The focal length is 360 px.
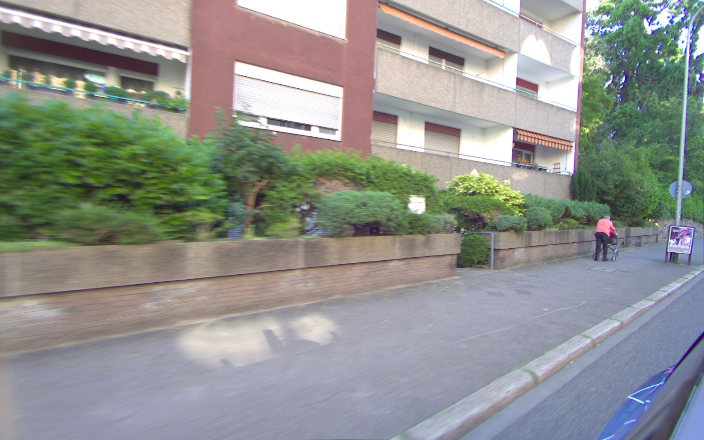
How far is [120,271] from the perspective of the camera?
3.73 m

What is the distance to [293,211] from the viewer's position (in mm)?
6225

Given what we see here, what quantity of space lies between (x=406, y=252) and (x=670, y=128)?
1246 inches

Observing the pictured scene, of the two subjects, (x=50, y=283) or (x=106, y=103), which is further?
(x=106, y=103)

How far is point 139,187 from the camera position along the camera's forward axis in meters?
4.25

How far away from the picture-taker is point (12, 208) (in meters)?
3.63

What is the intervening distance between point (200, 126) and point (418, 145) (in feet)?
26.0

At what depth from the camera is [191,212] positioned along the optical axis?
14.1 feet

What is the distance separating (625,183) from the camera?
16.6 m

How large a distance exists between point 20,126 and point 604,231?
14.1m

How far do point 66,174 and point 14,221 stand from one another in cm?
71

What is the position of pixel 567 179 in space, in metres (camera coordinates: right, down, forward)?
(9.54, -1.50, 15.79)

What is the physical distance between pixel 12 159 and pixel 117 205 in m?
1.12

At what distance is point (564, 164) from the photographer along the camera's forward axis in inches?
652

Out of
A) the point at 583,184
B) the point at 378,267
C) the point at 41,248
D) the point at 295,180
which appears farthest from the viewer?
the point at 583,184

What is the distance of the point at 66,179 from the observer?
3.65m

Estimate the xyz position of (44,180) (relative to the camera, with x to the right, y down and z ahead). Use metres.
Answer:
(-3.01, -0.34, 3.61)

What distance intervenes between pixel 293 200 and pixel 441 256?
3.43 m

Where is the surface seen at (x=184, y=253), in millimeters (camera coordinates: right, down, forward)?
(-1853, 407, 4136)

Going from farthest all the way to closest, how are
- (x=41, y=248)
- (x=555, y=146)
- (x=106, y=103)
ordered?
(x=555, y=146), (x=106, y=103), (x=41, y=248)

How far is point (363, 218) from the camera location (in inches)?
219

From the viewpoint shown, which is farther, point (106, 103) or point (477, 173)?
point (477, 173)
